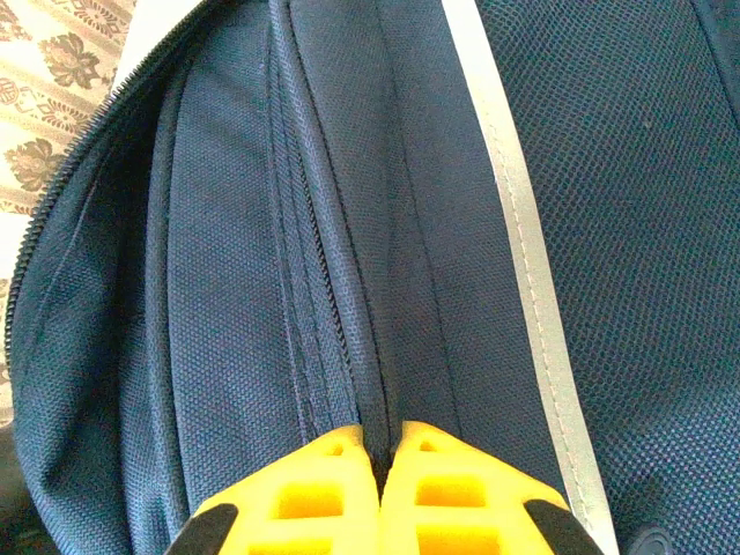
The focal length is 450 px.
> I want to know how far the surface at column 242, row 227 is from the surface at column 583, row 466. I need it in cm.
11.3 centimetres
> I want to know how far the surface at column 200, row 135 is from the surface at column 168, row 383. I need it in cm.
7.0 centimetres
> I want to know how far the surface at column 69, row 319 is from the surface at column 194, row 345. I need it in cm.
4.0 centimetres
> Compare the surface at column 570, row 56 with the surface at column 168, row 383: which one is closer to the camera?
The surface at column 168, row 383
